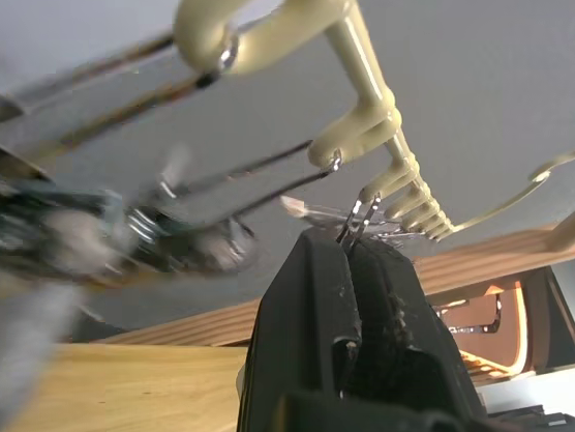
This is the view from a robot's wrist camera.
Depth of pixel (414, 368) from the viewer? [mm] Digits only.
63

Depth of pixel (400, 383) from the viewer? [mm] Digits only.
64

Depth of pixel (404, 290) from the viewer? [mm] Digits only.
70

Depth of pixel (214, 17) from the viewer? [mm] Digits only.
93

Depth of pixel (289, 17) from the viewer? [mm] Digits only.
95

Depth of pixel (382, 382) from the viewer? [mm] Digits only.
66

